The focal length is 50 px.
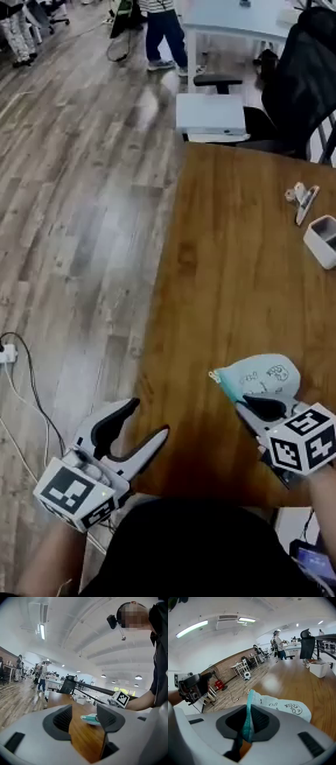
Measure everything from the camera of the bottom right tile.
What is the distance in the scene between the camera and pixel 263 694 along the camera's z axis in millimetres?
285

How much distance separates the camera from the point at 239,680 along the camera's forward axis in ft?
8.616

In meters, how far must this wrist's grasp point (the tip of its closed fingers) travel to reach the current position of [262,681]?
0.314

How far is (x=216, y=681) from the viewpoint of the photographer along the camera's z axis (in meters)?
2.445

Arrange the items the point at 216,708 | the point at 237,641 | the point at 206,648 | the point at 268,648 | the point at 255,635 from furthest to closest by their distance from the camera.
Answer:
the point at 268,648, the point at 255,635, the point at 237,641, the point at 206,648, the point at 216,708

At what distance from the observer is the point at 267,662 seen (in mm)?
3306

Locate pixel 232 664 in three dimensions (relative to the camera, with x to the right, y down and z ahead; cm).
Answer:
(-132.0, -113.0, 309.1)

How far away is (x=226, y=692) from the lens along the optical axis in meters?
2.071

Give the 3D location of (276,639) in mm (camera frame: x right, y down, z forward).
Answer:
(1094, -1800, 1637)

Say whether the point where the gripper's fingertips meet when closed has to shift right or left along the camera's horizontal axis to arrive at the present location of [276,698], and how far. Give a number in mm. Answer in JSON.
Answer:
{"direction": "right", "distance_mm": 139}

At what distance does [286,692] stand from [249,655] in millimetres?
4196

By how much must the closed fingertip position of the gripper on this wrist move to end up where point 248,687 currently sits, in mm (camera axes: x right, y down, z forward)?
(-99, 173, 1688)

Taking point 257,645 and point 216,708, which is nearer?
point 216,708

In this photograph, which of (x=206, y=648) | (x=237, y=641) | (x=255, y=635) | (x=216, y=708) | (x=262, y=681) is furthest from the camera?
(x=255, y=635)

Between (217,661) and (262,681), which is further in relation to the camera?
(217,661)

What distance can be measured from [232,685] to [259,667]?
6.150ft

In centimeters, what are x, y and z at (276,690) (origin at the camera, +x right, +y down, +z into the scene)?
(13.9, 5.8, 26.8)

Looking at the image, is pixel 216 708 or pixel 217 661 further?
pixel 217 661

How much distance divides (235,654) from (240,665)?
0.907 meters

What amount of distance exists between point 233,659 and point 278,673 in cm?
334.9

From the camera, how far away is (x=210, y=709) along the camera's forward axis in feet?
4.820

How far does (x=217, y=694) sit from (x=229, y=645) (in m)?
3.178

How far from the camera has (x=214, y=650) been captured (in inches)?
83.17

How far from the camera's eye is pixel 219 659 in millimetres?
2472

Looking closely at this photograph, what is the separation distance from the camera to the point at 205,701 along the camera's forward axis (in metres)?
2.066

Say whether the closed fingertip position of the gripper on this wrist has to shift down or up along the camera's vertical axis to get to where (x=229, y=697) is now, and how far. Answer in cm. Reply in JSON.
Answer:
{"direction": "down", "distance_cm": 58.4}

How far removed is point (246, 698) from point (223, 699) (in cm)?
188.4
